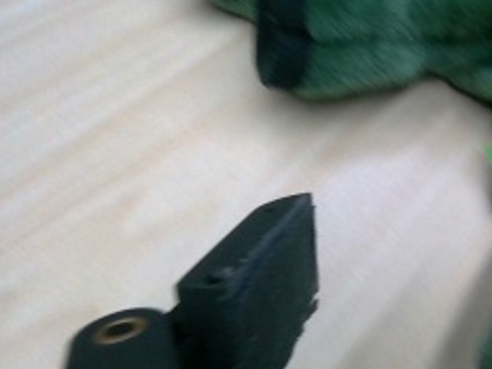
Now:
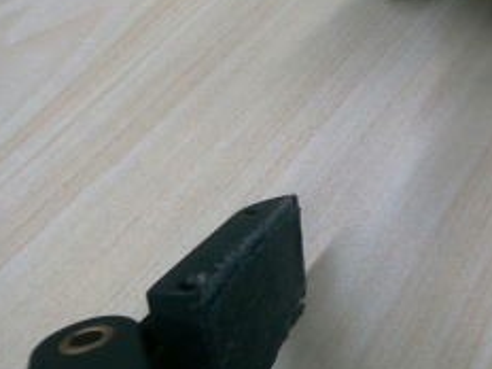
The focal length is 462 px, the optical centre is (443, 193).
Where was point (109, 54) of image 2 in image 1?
hidden
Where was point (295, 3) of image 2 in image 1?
[409, 216]
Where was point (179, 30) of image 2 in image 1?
hidden
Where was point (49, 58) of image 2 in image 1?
[166, 256]
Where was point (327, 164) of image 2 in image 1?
out of view
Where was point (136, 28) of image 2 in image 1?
hidden
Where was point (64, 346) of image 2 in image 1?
on the gripper
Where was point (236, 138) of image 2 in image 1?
out of view
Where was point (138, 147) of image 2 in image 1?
out of view
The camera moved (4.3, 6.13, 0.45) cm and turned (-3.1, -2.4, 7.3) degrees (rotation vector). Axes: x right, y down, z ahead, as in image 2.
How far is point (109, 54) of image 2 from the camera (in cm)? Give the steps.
In image 1: hidden, so can't triangulate
Depth by eye ≈ 13.7 cm
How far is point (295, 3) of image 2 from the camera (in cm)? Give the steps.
In image 1: (409, 216)
Lens distortion: small
Corrected for the turn = (409, 216) rotated by (3.1, 2.4, -7.3) degrees = (430, 194)
Disparity in y = 194 - 3 = 191 px
Pixels from centre = 194 - 193 = 1 px
Depth = (focal length · move down - pixels from centre · move ahead) / disparity = (462 · 6.13 - 1 · 0.45) / 191 = (2832.06 - 0.45) / 191 = 2831.61 / 191 = 14.8 cm
